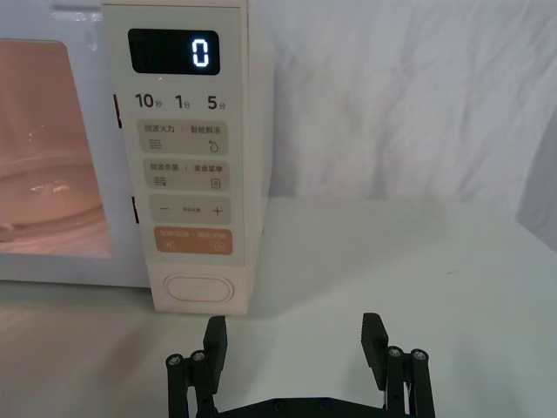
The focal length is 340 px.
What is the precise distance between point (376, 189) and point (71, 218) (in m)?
0.474

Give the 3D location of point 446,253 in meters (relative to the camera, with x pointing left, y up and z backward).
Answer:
(-0.201, -0.048, -0.417)

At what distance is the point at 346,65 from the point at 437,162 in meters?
0.232

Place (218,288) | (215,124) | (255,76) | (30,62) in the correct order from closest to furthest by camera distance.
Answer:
1. (215,124)
2. (255,76)
3. (218,288)
4. (30,62)

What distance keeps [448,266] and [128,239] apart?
338mm

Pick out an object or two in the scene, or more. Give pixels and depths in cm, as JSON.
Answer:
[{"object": "orange rectangular key", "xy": [193, 239], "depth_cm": 25.9}, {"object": "large cream pill-shaped button", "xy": [198, 287], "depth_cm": 28.1}, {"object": "display", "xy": [174, 52], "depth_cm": 20.0}]

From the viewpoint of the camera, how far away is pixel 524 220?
25.72 inches

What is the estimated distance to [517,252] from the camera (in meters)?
0.423

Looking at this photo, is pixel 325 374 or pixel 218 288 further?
pixel 218 288

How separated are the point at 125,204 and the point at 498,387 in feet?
1.005

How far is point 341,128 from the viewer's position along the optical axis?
0.570m

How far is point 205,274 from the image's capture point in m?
0.275

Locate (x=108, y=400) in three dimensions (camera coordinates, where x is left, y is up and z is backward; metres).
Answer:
(0.120, -0.128, -0.235)

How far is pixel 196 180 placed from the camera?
0.237 m

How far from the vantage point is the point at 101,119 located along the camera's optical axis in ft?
0.724

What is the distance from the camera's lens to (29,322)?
0.296 metres

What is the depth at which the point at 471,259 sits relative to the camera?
1.333 feet
